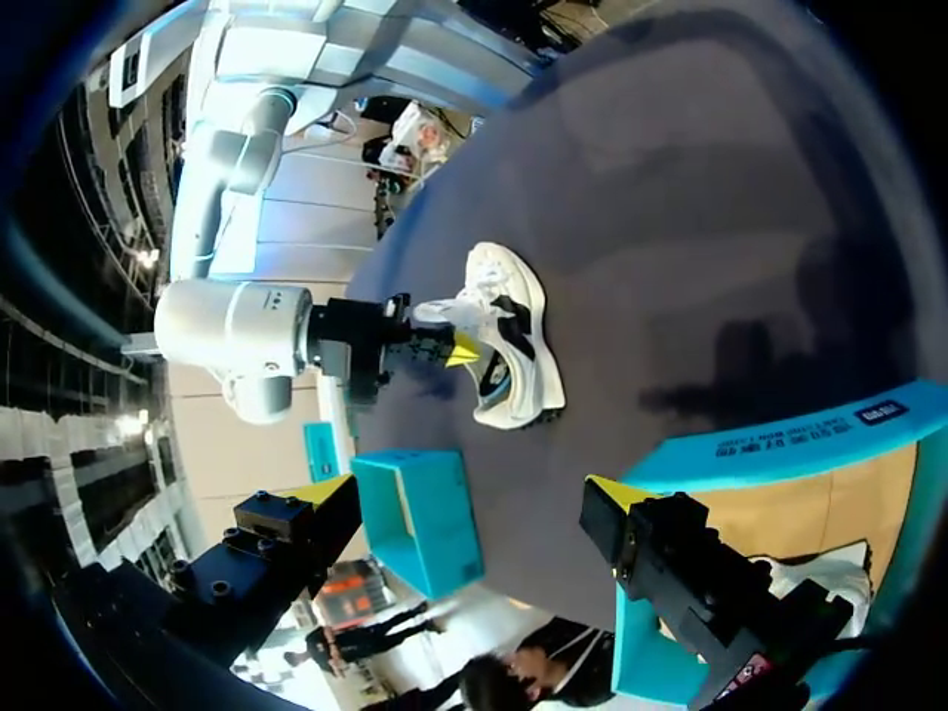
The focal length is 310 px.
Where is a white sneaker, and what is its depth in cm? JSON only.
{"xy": [498, 307], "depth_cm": 41.1}
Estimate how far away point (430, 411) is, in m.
0.71
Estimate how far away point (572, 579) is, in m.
0.40
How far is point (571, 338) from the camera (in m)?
0.41
